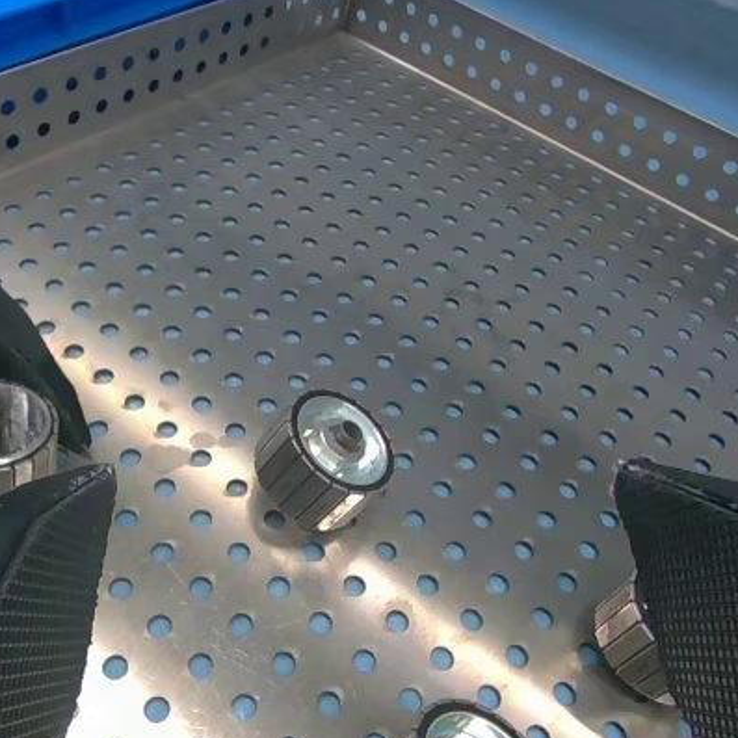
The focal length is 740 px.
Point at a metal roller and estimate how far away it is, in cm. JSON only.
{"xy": [322, 461], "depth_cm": 21.5}
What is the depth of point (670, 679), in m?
0.09
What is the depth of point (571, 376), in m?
0.32
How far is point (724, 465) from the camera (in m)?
0.32
